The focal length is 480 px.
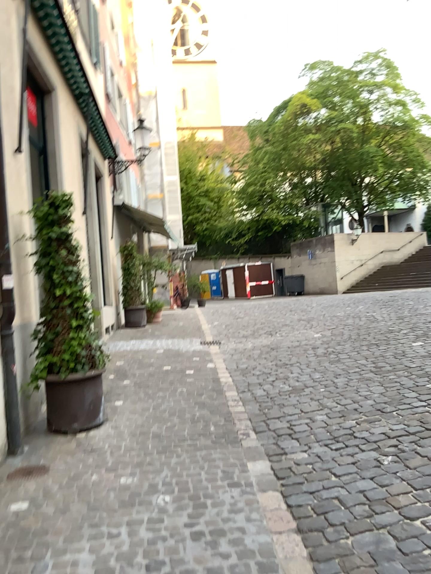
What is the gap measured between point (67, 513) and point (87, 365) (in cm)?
168

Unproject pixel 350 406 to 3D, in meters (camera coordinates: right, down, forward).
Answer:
(1.24, 1.12, 4.42)

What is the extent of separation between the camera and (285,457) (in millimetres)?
3439

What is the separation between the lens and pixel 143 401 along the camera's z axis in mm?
4938

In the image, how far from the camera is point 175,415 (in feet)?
14.7

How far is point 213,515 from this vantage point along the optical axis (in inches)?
106

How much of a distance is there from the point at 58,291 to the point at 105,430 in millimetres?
1307

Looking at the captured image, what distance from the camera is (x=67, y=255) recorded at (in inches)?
173

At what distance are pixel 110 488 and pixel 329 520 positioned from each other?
1.39 meters

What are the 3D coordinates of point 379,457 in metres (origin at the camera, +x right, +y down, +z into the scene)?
(1.11, 1.18, 3.26)

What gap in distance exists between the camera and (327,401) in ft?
15.1

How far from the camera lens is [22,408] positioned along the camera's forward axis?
434 cm

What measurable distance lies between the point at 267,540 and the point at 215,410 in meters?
2.17

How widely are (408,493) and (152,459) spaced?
1.75m

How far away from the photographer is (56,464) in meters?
3.52

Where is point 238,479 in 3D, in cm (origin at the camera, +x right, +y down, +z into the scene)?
(14, 127, 312)

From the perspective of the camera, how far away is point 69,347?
167 inches
